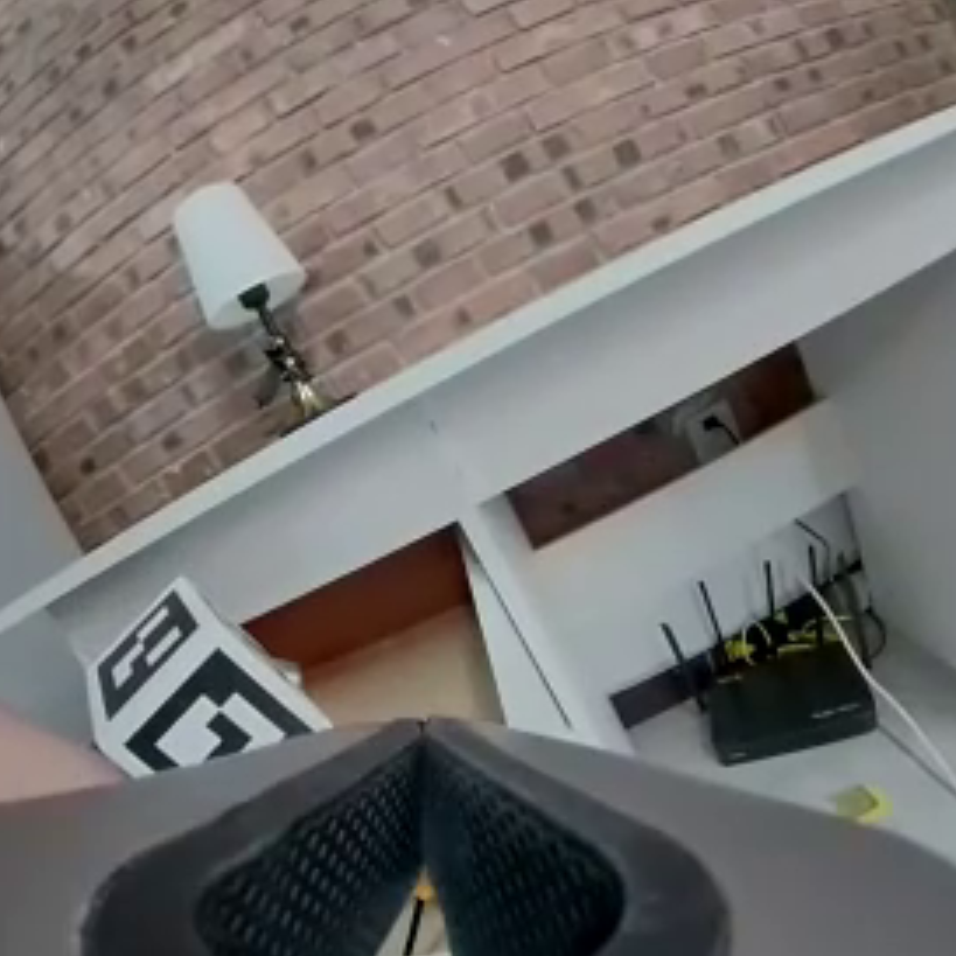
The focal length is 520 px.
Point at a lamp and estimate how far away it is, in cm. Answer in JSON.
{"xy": [243, 271], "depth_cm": 68.0}
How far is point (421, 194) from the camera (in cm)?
81.4
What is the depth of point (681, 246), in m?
0.226
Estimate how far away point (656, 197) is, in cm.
79.2
